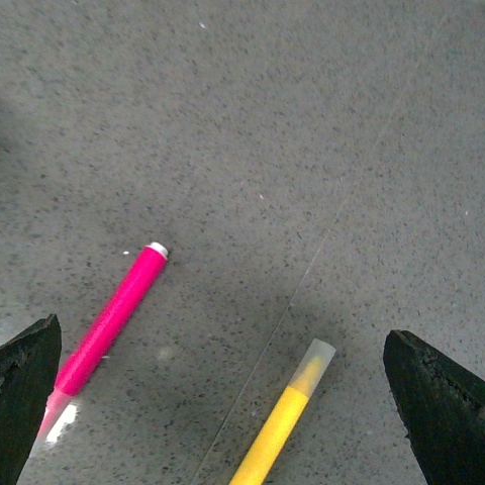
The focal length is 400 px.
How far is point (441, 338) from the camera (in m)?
0.284
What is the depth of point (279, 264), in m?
0.266
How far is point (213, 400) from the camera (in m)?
0.237
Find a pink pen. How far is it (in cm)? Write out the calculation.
Location: (80, 366)
Edges: (87, 332), (109, 347)
Span in the image = √((109 - 87)² + (347 - 332)²) = 27 px
Real span ≈ 1.4 cm
Depth = focal length · real span / span in the image = 400 · 1.4 / 27 = 20.7 cm
